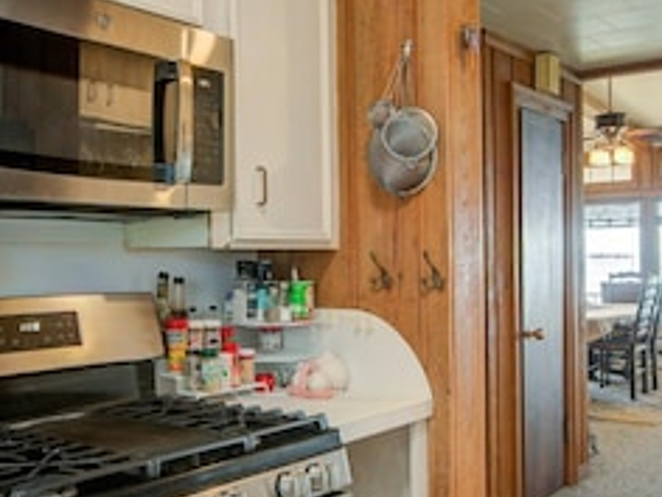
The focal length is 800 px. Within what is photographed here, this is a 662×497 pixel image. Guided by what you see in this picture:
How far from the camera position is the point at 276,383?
2.38 m

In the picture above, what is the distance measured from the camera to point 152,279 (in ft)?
7.31

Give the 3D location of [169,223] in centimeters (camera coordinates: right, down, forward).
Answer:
(-43, -7, 208)

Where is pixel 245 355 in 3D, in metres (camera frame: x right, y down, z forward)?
(-0.25, 0.31, 2.28)

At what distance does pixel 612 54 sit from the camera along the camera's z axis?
17.7 feet

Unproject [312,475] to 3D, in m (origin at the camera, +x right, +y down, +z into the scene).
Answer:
(-0.04, 0.48, 1.69)

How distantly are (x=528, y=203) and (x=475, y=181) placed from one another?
6.57ft

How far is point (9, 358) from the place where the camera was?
70.6 inches

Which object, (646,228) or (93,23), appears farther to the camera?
(646,228)

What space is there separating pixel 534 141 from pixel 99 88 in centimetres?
299

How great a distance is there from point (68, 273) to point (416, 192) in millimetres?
954

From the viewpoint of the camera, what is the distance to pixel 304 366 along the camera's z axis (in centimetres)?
231

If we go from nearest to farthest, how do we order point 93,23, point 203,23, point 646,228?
point 93,23 < point 203,23 < point 646,228

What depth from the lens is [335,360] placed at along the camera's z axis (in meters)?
2.30

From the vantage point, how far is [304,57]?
7.50 feet

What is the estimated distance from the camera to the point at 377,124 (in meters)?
2.25

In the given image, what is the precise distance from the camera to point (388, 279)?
228 cm

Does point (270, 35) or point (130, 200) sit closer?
point (130, 200)

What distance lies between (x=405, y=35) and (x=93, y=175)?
1025 mm

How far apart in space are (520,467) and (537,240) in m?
1.16

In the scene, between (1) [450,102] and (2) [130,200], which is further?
(1) [450,102]

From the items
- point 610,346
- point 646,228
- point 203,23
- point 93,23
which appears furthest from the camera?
point 646,228

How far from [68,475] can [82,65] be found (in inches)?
33.2
